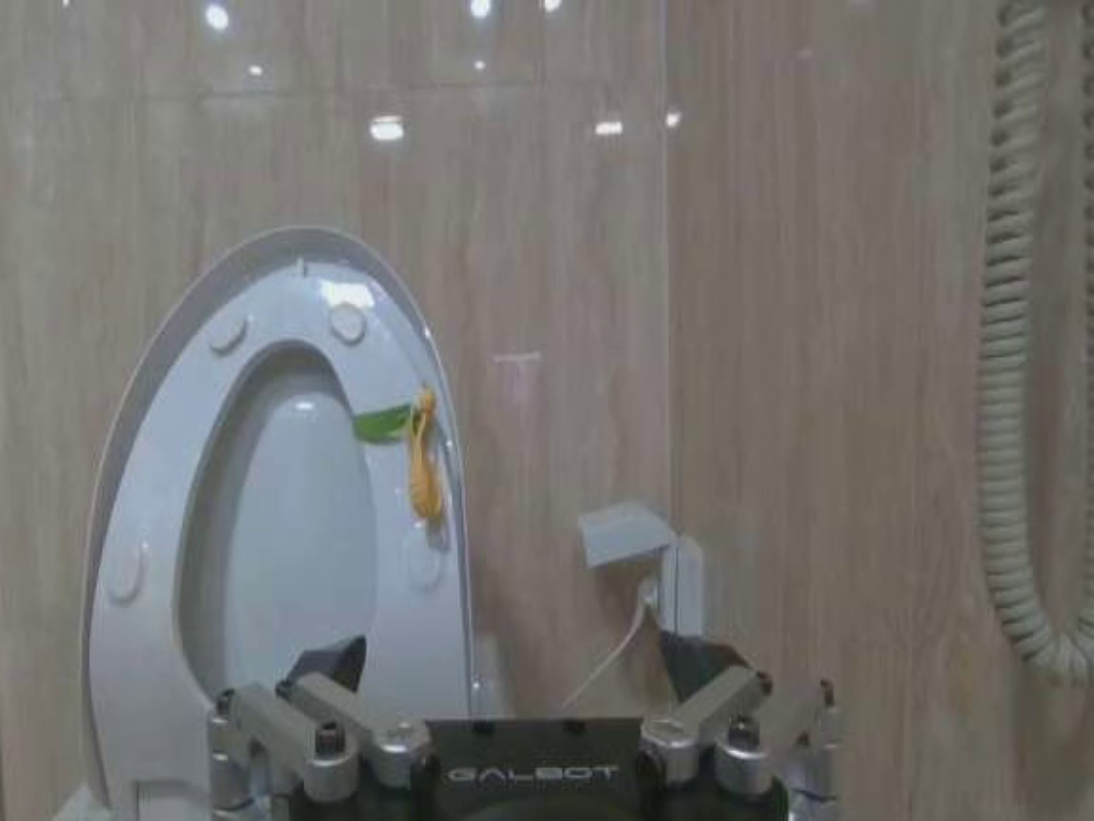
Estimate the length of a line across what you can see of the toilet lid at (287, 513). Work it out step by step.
Physical span ~ 37.9 cm
Edge pixels: (89, 527), (462, 502)
Span in the image = sqrt((462 - 89)**2 + (527 - 502)**2) = 374 px
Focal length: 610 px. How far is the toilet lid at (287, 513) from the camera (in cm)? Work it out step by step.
Distance from the camera = focal length * physical span / span in the image = 610 * 37.9 / 374 = 61.8 cm
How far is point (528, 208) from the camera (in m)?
0.93
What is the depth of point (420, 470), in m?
0.57
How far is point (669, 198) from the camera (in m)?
0.91
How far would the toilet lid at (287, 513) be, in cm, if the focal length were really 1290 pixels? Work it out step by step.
Distance from the camera = focal length * physical span / span in the image = 1290 * 37.9 / 374 = 130.7 cm
